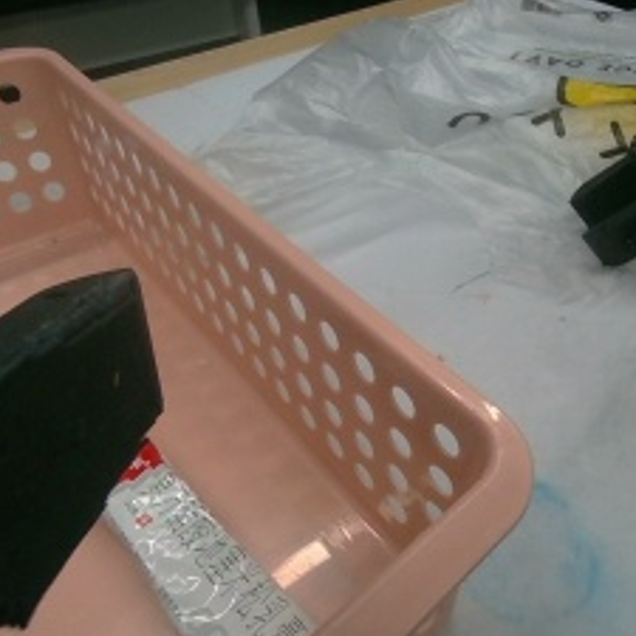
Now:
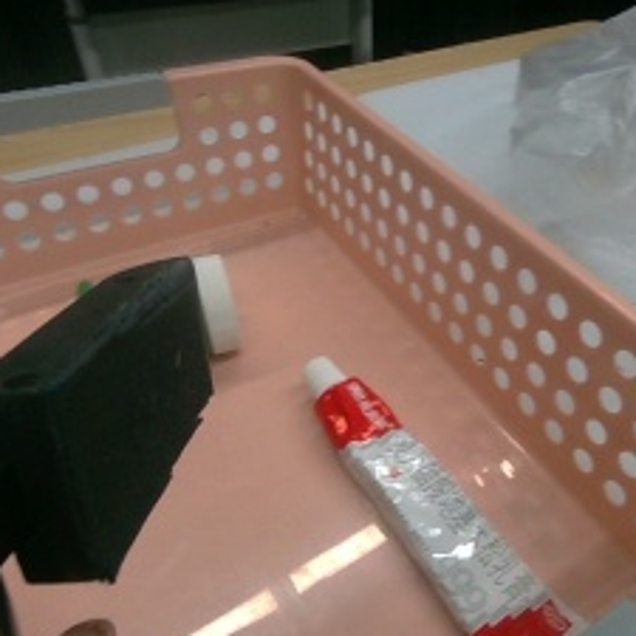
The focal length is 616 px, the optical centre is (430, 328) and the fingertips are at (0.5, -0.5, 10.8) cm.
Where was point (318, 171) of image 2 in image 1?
[94, 176]
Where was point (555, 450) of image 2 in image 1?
[342, 466]
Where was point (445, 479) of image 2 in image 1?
[205, 519]
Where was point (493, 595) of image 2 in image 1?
out of view
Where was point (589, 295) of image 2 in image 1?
[318, 294]
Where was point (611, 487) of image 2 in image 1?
[393, 504]
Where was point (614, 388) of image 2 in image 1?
[363, 396]
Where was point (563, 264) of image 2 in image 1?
[291, 259]
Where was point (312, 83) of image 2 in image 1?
[59, 77]
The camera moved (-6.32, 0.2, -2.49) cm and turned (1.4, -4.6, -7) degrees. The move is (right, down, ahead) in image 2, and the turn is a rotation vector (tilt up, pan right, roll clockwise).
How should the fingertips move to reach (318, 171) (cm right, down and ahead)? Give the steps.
Same point in image 1: (94, 176)
Lens distortion: small
With the camera's turn undone = (94, 176) rotated by (-1.4, 4.6, 7) degrees = (176, 162)
Parallax in x = 176 - 318 = -142 px
Pixels from centre = 176 - 430 = -254 px
Depth = (focal length * move right - pixels from centre * move ahead) / parallax = (616 * (-6.32) - (-254) * (-2.49)) / (-142) = (-3893.12 - 632.46) / (-142) = -4525.58 / (-142) = 31.9 cm
Right of the camera = (x - centre x) * depth / focal length = (318 - 430) * 31.9 / 616 = -5.8 cm
Down from the camera = (y - centre y) * depth / focal length = (171 - 328) * 31.9 / 616 = -8.1 cm
Offset = (right, down, depth) - fingertips = (-5.8, -8.1, 31.9) - (0.5, -0.5, 10.8) = (-6.3, -7.6, 21.1) cm
Between the fingers? no
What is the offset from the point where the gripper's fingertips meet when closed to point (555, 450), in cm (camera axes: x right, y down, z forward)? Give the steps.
Same point in image 1: (342, 466)
Lens distortion: small
With the camera's turn undone = (342, 466) rotated by (-1.4, 4.6, 7) degrees = (375, 472)
Parallax in x = 375 - 555 = -180 px
Pixels from centre = 375 - 430 = -55 px
Depth = (focal length * move right - pixels from centre * move ahead) / parallax = (616 * (-6.32) - (-55) * (-2.49)) / (-180) = (-3893.12 - 136.95) / (-180) = -4030.07 / (-180) = 22.4 cm
Right of the camera = (x - centre x) * depth / focal length = (555 - 430) * 22.4 / 616 = 4.5 cm
Down from the camera = (y - centre y) * depth / focal length = (450 - 328) * 22.4 / 616 = 4.4 cm
Offset = (right, down, depth) - fingertips = (4.5, 4.4, 22.4) - (0.5, -0.5, 10.8) = (4.0, 4.9, 11.6) cm
Between the fingers? no
